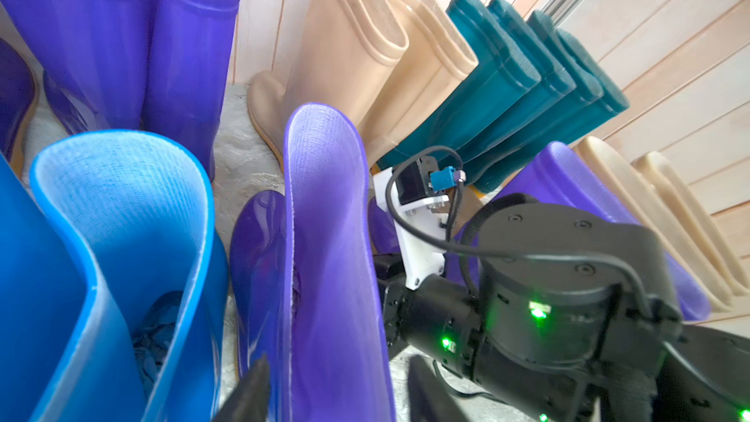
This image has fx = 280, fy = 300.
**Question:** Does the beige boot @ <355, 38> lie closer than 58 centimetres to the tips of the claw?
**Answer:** yep

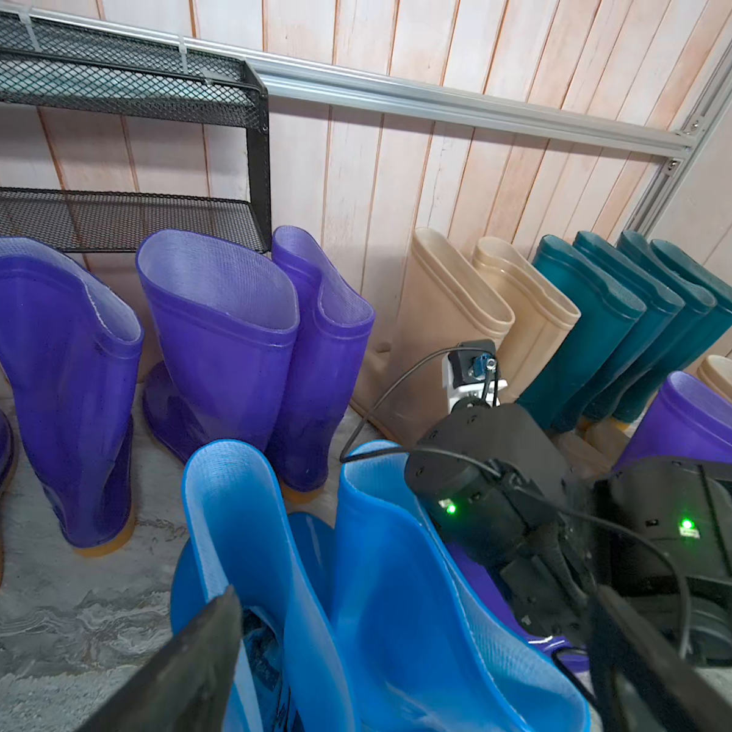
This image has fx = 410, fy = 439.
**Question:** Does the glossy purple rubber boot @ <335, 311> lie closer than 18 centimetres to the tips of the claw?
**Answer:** nope

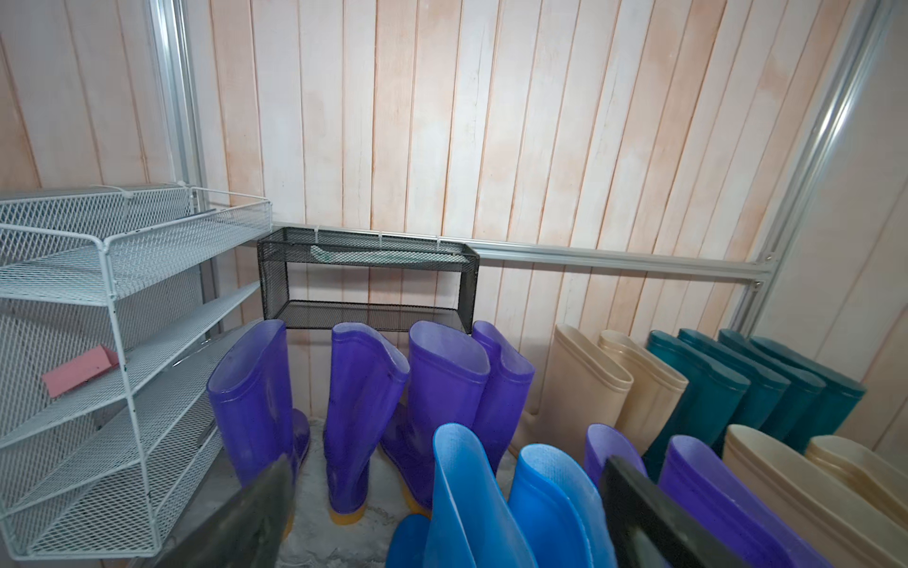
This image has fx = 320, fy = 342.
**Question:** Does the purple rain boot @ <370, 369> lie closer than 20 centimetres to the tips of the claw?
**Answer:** nope

